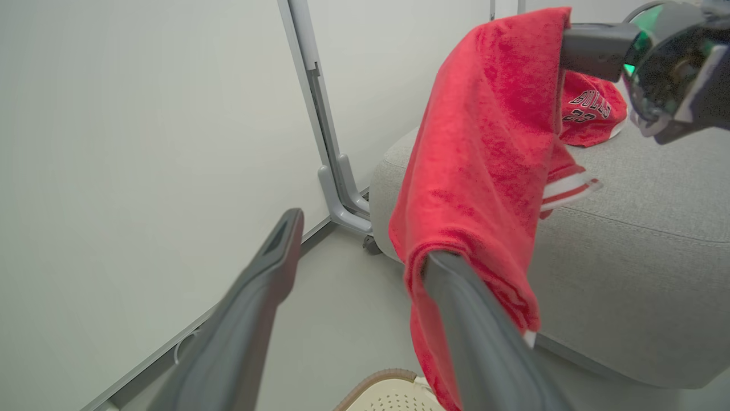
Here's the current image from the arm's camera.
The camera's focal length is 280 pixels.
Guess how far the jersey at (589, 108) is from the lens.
36.7 cm
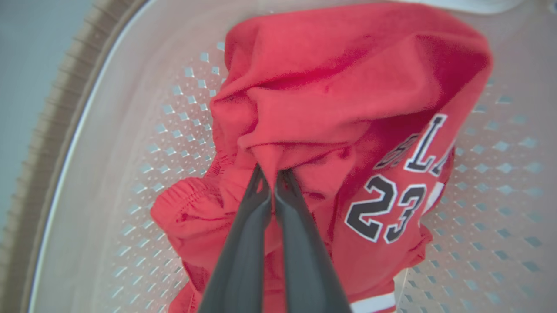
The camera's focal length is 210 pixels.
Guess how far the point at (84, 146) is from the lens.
9.6 cm
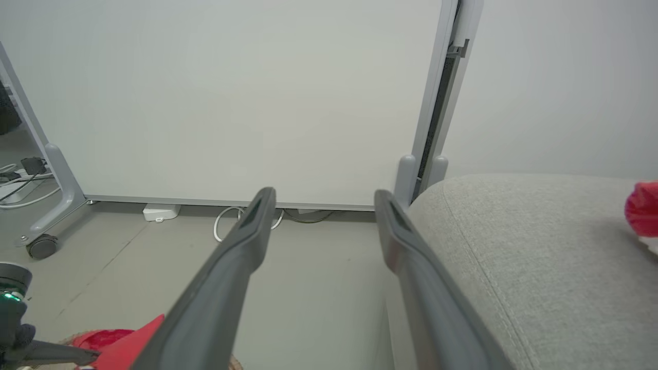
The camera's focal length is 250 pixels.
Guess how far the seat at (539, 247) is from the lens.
21.2 cm
